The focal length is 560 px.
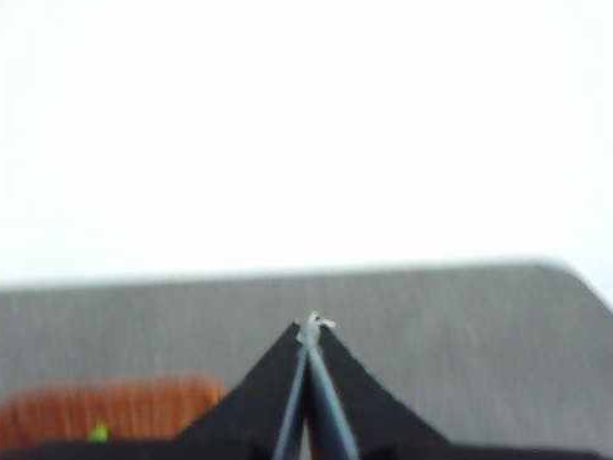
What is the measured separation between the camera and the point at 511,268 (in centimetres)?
78.2

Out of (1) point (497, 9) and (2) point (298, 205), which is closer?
(1) point (497, 9)

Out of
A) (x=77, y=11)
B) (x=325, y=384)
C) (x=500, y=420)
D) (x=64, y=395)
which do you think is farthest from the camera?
(x=77, y=11)

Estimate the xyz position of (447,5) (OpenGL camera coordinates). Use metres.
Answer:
(0.157, 0.250, -0.625)

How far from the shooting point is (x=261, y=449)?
0.068 metres

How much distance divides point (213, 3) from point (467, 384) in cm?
48.0

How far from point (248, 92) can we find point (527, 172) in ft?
1.198

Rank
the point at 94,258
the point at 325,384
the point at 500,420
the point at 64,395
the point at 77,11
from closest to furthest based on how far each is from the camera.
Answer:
1. the point at 325,384
2. the point at 64,395
3. the point at 500,420
4. the point at 77,11
5. the point at 94,258

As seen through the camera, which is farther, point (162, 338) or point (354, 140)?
point (354, 140)

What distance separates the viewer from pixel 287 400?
0.091 metres

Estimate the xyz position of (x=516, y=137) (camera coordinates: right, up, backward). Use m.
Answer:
(0.260, 0.114, -0.694)

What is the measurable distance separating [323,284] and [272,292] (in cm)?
6.9

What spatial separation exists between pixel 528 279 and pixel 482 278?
0.061 m

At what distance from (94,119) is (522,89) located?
0.504 m

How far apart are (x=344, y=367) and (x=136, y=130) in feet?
2.000

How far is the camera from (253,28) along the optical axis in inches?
24.35

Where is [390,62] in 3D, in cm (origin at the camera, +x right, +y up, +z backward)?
(9.7, 19.3, -64.6)

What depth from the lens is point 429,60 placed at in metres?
0.648

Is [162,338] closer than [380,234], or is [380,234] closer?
[162,338]

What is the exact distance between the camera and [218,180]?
2.281ft

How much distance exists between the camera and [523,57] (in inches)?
25.78

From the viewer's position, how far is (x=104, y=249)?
2.412 ft

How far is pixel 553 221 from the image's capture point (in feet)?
2.455
